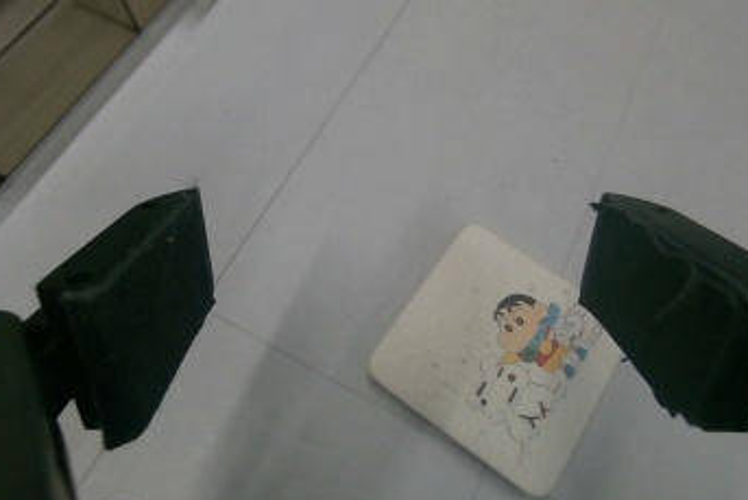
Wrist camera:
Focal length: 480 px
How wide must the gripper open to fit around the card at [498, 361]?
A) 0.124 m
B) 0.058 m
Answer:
B) 0.058 m
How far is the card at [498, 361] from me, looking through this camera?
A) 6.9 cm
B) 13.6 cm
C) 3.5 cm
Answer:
B) 13.6 cm
